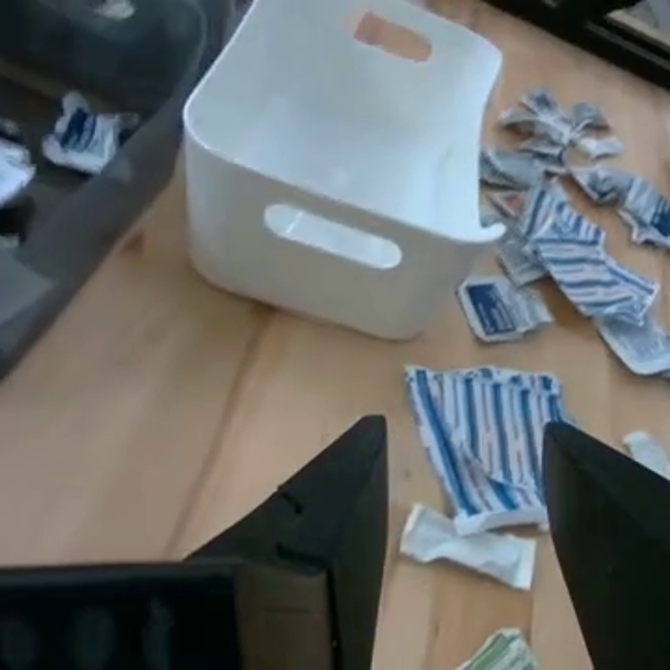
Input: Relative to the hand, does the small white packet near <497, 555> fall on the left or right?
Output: right
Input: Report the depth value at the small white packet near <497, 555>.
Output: 25.2 centimetres
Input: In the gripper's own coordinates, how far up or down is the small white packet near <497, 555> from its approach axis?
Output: down: 11.5 centimetres
